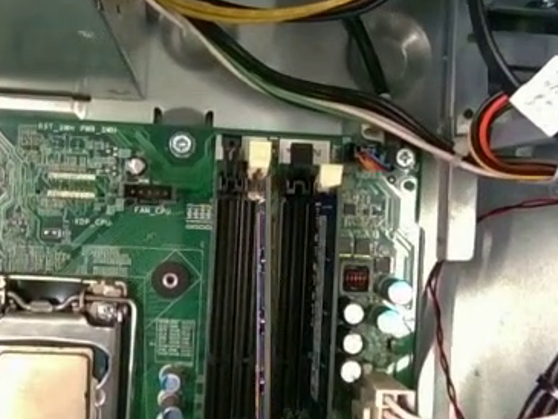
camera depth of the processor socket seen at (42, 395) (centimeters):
18.0
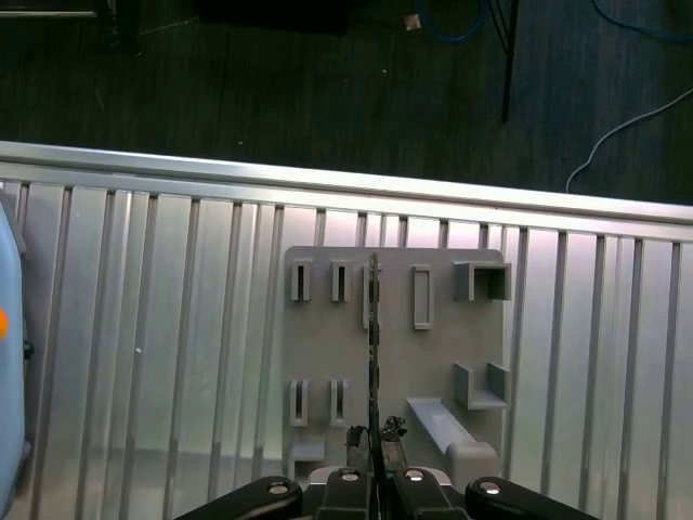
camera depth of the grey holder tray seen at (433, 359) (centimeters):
40.3
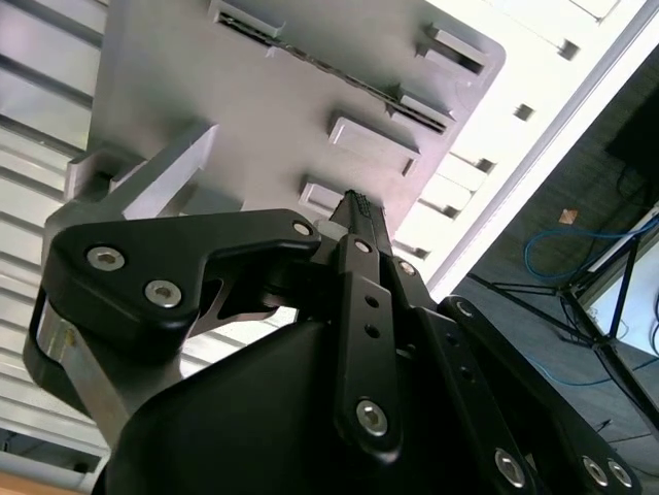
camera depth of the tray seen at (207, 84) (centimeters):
24.7
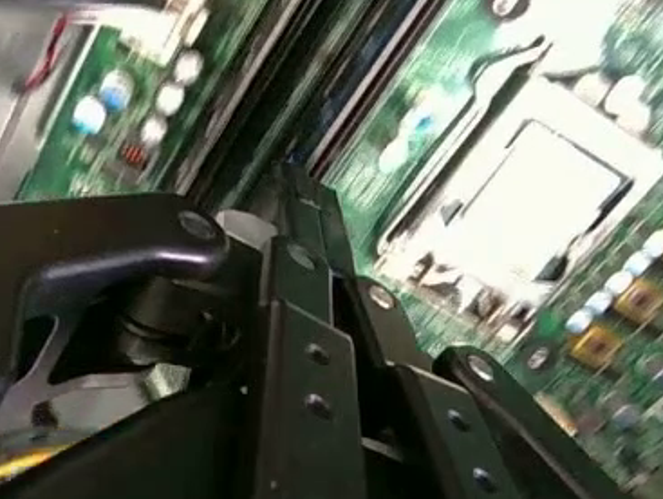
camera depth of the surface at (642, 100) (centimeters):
18.8
